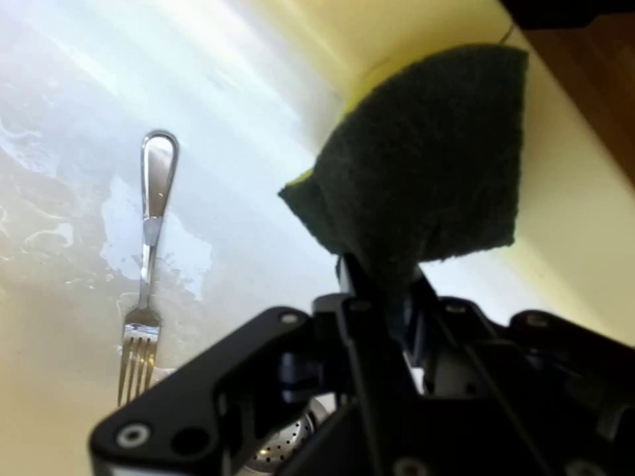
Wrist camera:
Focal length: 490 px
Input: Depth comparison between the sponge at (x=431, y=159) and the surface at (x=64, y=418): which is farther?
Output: the surface at (x=64, y=418)
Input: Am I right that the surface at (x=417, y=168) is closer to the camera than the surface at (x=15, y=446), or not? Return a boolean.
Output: true
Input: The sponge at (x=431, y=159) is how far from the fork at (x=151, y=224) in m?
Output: 0.24 meters
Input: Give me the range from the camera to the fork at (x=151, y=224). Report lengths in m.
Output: 0.34 meters
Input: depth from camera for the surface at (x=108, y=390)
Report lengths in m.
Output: 0.39 meters
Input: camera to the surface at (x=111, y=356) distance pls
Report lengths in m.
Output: 0.38 meters
